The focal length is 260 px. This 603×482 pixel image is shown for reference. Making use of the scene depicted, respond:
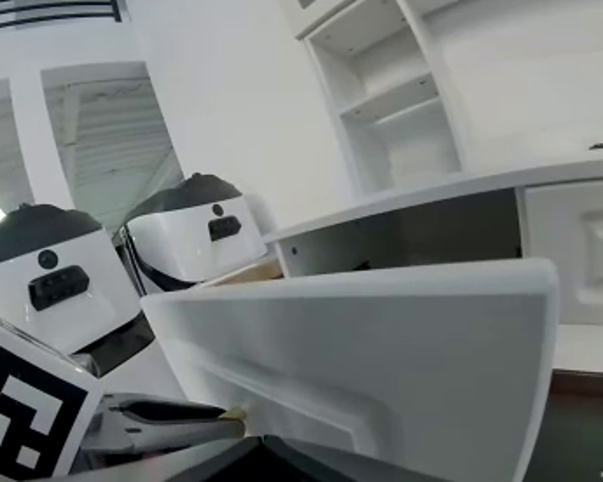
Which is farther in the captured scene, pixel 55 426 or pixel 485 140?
pixel 485 140

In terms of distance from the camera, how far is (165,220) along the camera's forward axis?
0.923 metres

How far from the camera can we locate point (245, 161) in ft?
4.373

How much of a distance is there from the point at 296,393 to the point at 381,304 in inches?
3.15

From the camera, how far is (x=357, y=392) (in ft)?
0.327

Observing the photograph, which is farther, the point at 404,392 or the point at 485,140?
the point at 485,140

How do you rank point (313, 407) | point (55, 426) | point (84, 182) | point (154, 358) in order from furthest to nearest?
point (84, 182), point (154, 358), point (313, 407), point (55, 426)

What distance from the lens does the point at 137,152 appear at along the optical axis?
3470 mm

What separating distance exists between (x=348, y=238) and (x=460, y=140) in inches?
13.12

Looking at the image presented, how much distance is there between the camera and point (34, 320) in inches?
16.95

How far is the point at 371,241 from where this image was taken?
72.8cm

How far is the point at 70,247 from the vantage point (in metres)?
0.574

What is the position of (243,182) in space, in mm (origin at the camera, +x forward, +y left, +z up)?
(1385, 294, 311)

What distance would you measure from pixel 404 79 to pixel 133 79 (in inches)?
90.69

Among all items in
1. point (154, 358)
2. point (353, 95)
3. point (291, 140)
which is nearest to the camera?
point (154, 358)

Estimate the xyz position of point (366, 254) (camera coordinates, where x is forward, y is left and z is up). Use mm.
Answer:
(705, -172, -32)

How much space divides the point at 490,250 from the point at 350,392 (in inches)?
30.51

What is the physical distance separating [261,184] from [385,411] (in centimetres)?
128.4

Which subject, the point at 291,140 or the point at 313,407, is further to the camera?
the point at 291,140

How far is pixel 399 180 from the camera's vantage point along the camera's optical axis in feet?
2.908

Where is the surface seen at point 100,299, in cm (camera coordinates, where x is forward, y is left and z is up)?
(60.4, 56.0, -13.7)

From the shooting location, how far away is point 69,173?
261.6 centimetres

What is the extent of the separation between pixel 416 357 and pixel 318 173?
1039mm
